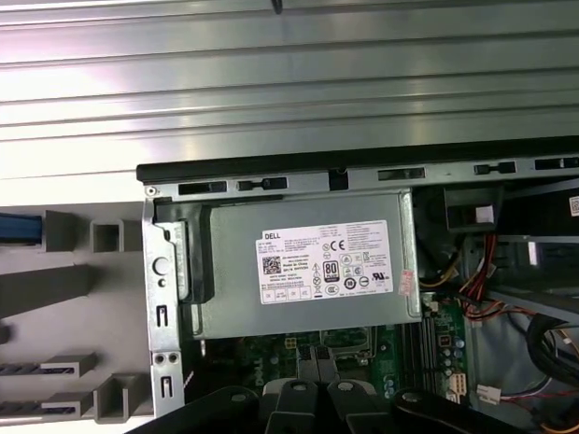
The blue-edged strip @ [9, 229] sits 290 millimeters from the camera.
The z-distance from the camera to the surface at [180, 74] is 379 millimeters.
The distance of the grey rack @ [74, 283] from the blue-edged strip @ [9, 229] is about 74 millimeters.
